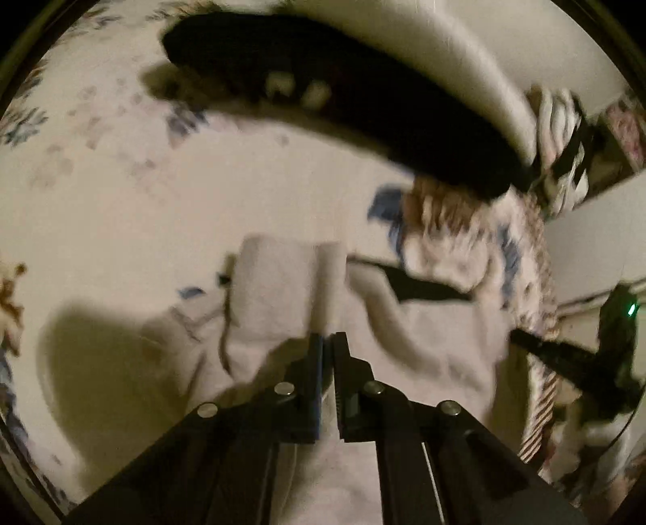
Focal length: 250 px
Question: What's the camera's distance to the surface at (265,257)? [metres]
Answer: 0.149 metres

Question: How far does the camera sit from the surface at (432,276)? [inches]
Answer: 9.0 inches

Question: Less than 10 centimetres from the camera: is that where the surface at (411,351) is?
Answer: no

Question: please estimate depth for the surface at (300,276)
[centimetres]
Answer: 15.2 centimetres

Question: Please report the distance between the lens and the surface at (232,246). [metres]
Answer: 0.162 metres

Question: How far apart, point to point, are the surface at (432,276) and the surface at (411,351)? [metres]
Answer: 0.093 metres

